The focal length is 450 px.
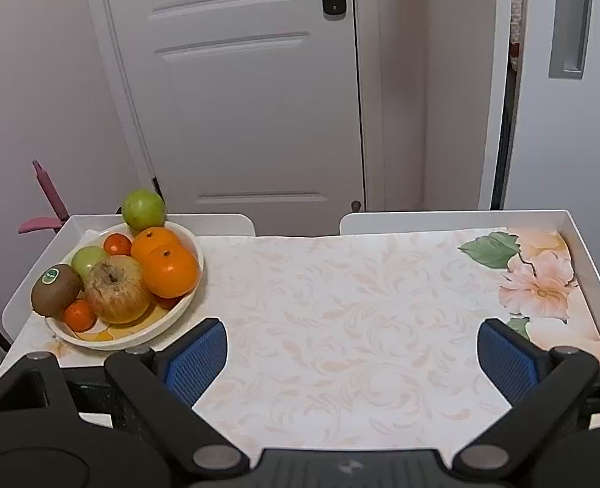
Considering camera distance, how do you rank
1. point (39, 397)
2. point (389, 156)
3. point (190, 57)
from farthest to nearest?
1. point (389, 156)
2. point (190, 57)
3. point (39, 397)

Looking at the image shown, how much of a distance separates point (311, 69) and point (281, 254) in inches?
35.21

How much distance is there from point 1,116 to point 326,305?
3.121 ft

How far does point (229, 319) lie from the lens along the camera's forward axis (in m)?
0.460

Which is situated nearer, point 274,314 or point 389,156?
point 274,314

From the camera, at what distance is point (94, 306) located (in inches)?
16.80

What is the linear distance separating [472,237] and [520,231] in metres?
0.060

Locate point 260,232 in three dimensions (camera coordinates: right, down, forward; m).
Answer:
(-0.148, -0.043, 1.692)

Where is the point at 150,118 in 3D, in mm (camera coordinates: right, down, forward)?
(-508, -410, 1429)

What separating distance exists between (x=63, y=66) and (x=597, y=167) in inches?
51.17

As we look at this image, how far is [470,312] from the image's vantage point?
425 mm

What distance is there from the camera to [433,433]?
335mm

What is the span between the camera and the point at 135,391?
7.8 centimetres

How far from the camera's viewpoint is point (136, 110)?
141.6 centimetres

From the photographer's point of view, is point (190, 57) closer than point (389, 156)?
Yes

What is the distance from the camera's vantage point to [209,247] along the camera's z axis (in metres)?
0.550

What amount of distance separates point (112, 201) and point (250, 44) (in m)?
0.678

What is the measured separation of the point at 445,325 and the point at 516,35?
32.3 cm

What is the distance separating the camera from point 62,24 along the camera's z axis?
3.503 feet

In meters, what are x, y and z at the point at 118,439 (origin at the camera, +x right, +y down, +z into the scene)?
(-0.028, 0.030, 0.061)

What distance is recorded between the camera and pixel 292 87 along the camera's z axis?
4.262ft

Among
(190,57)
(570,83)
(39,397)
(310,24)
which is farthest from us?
(190,57)
